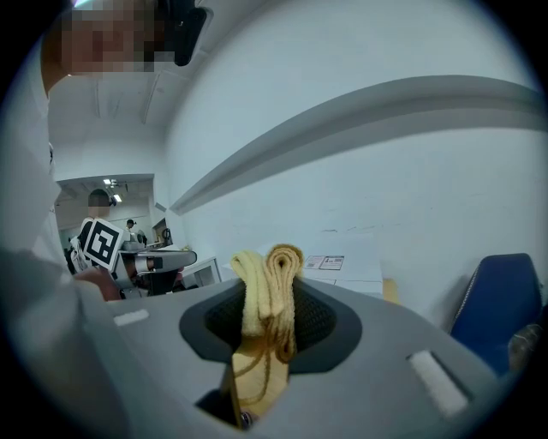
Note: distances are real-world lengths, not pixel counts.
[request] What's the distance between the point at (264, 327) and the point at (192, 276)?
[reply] 262.8 cm.
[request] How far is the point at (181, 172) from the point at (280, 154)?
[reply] 128.3 cm.
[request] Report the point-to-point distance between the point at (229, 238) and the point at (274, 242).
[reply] 50.0 cm.
